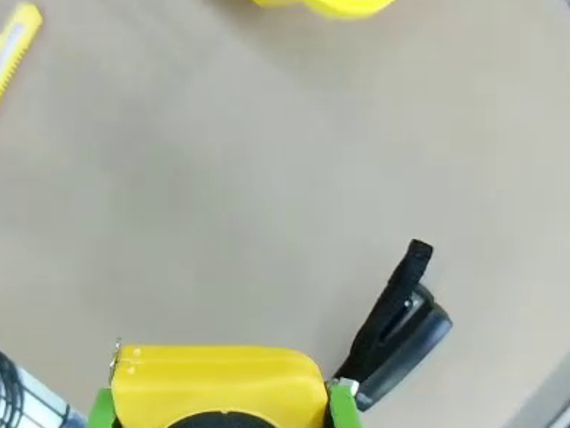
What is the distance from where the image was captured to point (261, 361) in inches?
5.02

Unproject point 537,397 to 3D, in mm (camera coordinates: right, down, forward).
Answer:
(919, 630, 1674)

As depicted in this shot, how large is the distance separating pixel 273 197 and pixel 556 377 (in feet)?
5.610

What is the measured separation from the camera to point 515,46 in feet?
1.474

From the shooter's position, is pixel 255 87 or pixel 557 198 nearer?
pixel 255 87

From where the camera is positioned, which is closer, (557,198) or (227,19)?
(227,19)

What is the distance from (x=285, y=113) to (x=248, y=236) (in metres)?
0.102

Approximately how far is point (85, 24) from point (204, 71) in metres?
0.098

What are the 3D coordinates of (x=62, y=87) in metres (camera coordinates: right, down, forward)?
(-0.165, -0.098, 0.369)

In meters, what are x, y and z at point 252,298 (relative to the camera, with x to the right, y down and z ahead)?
(-0.026, 0.069, 0.433)

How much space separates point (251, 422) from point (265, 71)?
32.4cm

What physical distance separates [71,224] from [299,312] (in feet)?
0.663

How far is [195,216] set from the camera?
0.410 metres

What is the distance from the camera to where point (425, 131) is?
442mm

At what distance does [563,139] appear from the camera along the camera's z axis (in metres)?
0.479

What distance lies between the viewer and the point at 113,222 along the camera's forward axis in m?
0.396

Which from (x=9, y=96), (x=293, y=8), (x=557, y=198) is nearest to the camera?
(x=9, y=96)

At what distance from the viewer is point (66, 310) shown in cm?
39.8

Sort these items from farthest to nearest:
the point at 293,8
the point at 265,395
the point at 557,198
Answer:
1. the point at 557,198
2. the point at 293,8
3. the point at 265,395

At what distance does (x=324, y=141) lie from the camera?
423 millimetres

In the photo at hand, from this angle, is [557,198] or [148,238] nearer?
[148,238]

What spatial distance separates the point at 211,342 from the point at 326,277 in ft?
0.362

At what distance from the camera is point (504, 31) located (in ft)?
1.457
